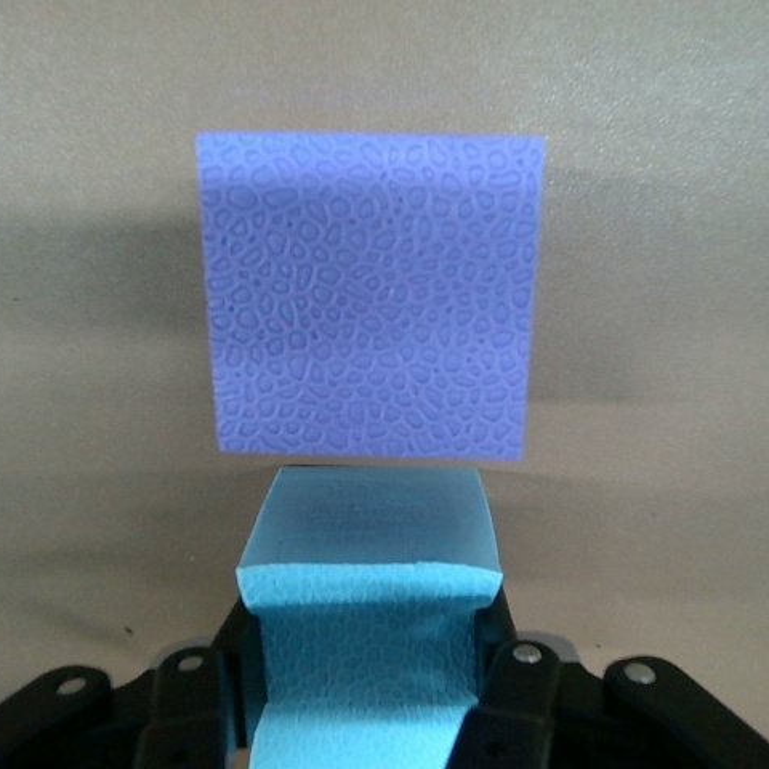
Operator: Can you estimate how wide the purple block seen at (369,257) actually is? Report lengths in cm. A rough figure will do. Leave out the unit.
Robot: 6
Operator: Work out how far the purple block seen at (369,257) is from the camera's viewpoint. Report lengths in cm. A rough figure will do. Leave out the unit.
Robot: 11
